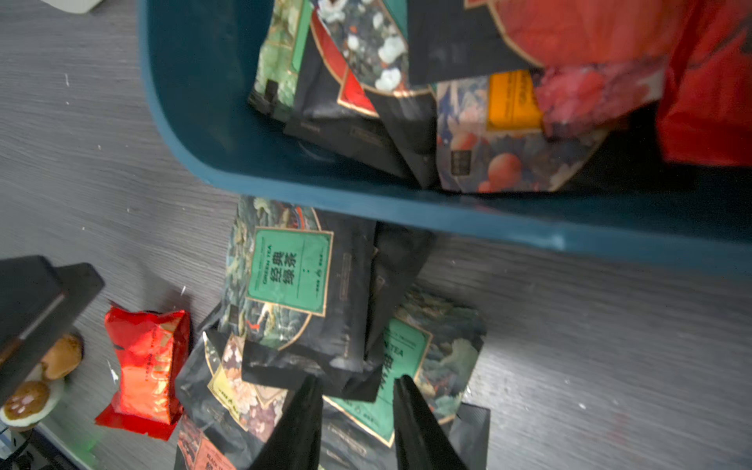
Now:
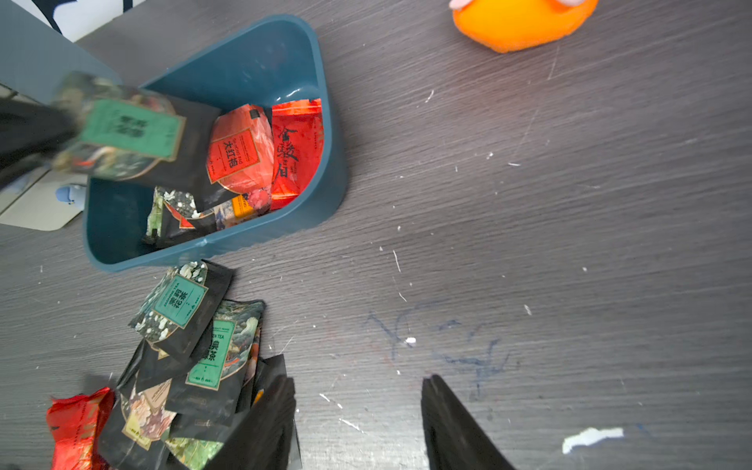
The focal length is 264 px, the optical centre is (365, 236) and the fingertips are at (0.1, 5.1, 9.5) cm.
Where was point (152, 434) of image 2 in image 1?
[260, 434]
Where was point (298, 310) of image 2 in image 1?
[554, 362]
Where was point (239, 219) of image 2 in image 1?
[494, 133]
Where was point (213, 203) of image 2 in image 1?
[449, 69]
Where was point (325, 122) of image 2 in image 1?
out of view
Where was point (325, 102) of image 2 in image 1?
out of view
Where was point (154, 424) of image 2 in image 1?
[263, 422]
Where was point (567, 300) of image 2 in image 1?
out of view
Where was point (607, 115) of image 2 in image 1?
out of view
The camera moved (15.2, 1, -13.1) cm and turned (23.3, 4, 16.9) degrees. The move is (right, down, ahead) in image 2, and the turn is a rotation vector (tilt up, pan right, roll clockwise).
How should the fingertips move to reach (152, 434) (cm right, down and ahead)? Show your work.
Same point in image 1: (260, 434)
Lens distortion: small
With the camera's turn undone = (260, 434) rotated by (-23.3, -4, -16.9) degrees = (290, 764)
Shift in y = 764 - 434 = 330 px
Pixels from centre = 764 - 236 = 528 px
Depth = (focal length * move down - pixels from centre * move ahead) / shift = (264 * 1 - 528 * (-13.1)) / 330 = (264 - (-6916.8)) / 330 = 7180.8 / 330 = 21.8 cm
Right of the camera ~ -17.7 cm
Down from the camera ~ 15.4 cm
Offset = (right, down, depth) - fingertips = (-17.7, 15.4, 21.8) - (0.1, 5.1, 9.5) = (-17.8, 10.3, 12.3) cm
Would closing now pinch that exact spot? no
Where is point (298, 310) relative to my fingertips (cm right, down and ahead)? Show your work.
Same point in image 1: (554, 362)
Lens distortion: small
With the camera's turn undone = (554, 362) rotated by (-23.3, -4, -16.9) degrees = (626, 436)
Shift in x = 626 - 298 = 328 px
Pixels from centre = 626 - 365 = 261 px
Depth = (focal length * move right - pixels from centre * move ahead) / shift = (264 * 15.2 - 261 * (-13.1)) / 328 = (4012.8 - (-3419.1)) / 328 = 7431.9 / 328 = 22.7 cm
Right of the camera ~ -5.7 cm
Down from the camera ~ 6.0 cm
Offset = (right, down, depth) - fingertips = (-5.7, 6.0, 22.7) - (0.1, 5.1, 9.5) = (-5.8, 0.9, 13.2) cm
Would closing now pinch that exact spot? no
